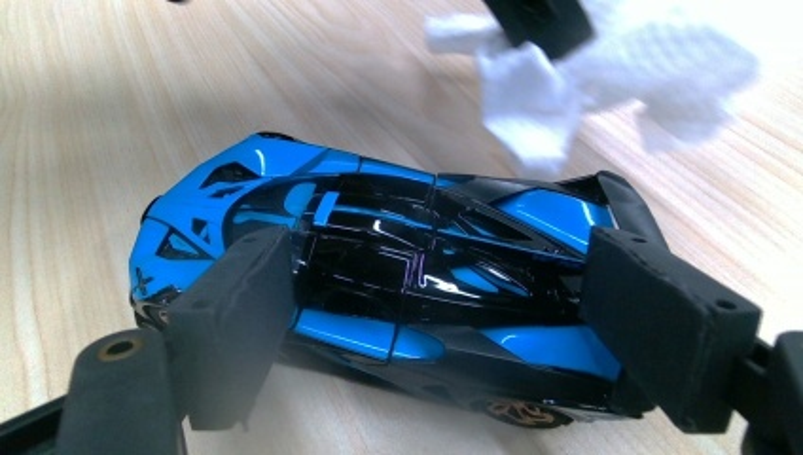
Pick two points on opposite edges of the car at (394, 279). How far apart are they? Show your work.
Actual span: about 6.1 cm
Opposite edges: (383, 379), (408, 168)
Apparent span = sqrt((408 - 383)^2 + (379 - 168)^2) = 212 px
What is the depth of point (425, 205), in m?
0.111
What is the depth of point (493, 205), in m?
0.119
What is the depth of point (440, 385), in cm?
9.9
